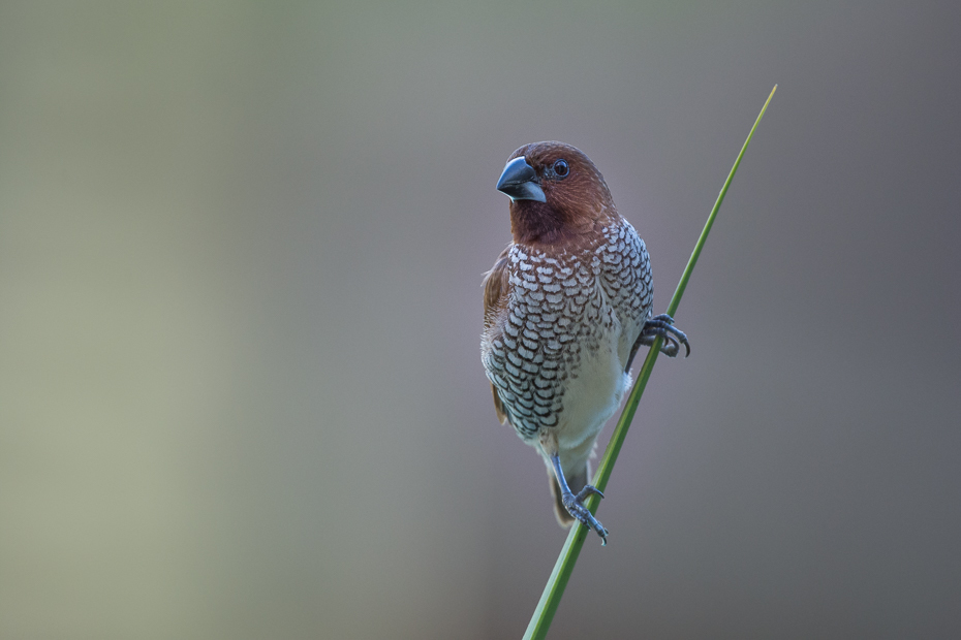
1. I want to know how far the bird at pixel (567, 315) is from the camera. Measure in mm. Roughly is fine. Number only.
179
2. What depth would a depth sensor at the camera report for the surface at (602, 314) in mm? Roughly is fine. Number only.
180
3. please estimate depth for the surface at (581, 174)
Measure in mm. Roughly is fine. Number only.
171
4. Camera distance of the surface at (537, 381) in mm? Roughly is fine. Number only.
192
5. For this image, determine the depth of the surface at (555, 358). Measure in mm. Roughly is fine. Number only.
185
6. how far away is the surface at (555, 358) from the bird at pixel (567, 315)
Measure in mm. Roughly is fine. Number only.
12
